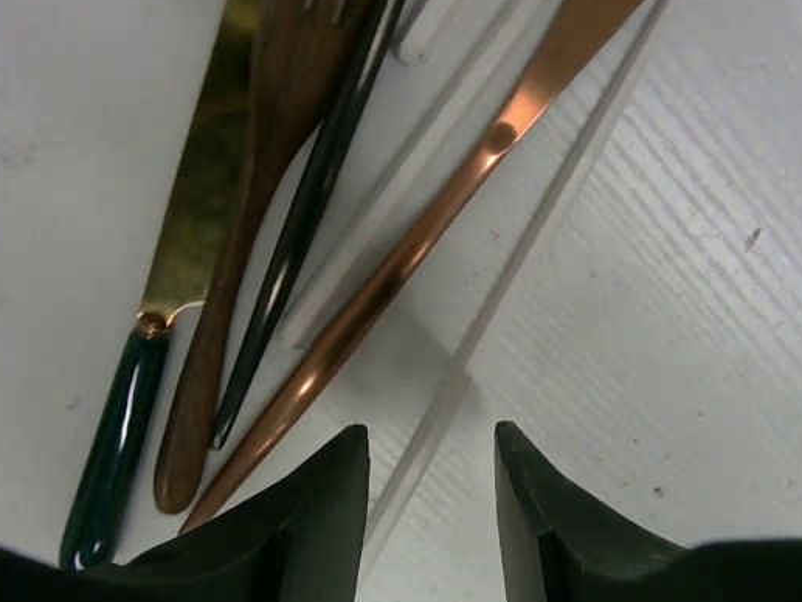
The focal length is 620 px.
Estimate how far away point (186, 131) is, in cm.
14.2
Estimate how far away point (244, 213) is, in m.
0.147
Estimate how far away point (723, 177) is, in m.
0.146
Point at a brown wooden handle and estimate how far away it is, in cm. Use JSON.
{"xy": [225, 321], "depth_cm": 15.6}
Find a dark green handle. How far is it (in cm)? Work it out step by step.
Location: (124, 415)
Edges: (98, 431), (143, 444)
Span in the image = √((143 - 98)² + (444 - 431)²) = 47 px
Physical span ≈ 1.2 cm
Depth = focal length × physical span / span in the image = 620 × 1.2 / 47 = 15.8 cm
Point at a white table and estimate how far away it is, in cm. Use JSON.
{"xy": [760, 368], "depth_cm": 16.3}
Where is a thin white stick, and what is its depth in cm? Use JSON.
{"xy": [459, 363], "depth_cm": 16.2}
